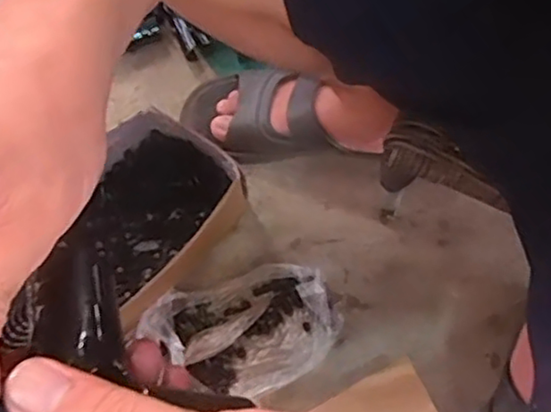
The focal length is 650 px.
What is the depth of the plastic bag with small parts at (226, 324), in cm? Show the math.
Edges: (133, 337), (324, 282)
Real size ~ 20.1 cm
Size in the image = sqrt((324 - 133)**2 + (337 - 282)**2) = 199 px
Distance = focal length * real size / size in the image = 650 * 20.1 / 199 = 65.7 cm
